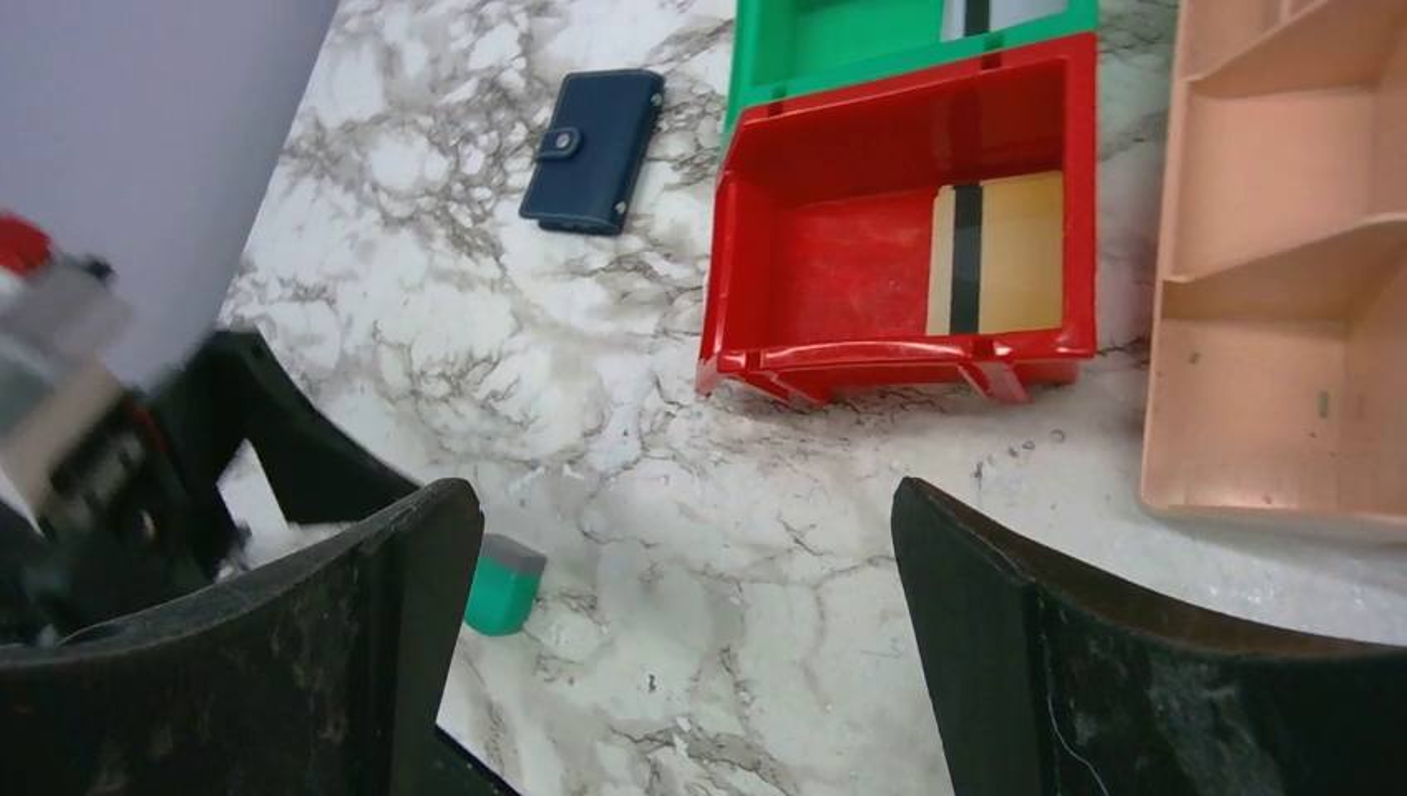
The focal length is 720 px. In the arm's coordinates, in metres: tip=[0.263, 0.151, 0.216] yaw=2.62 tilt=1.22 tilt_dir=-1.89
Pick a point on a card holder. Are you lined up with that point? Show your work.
Card holder: at (593, 141)
Spot straight below the gripper: (923, 559)
Error right in the image ≈ -0.172 m
Error up in the image ≈ 0.262 m
Image right, in the arm's axes = (cos(yaw), sin(yaw)) = (cos(2.62), sin(2.62)) = (-0.867, 0.498)
Image up, in the arm's axes = (-sin(yaw), cos(yaw)) = (-0.498, -0.867)
Move = error right · image right + error up · image up = -0.172 · (-0.867, 0.498) + 0.262 · (-0.498, -0.867) = (0.019, -0.313) m
Goal = tip + move = (0.263, 0.151) + (0.019, -0.313) = (0.282, -0.162) m
Length of the move = √(0.019² + (-0.313)²) = 0.314 m
Lined up (within 0.02 m)? 0.314 ≥ 0.02, so no
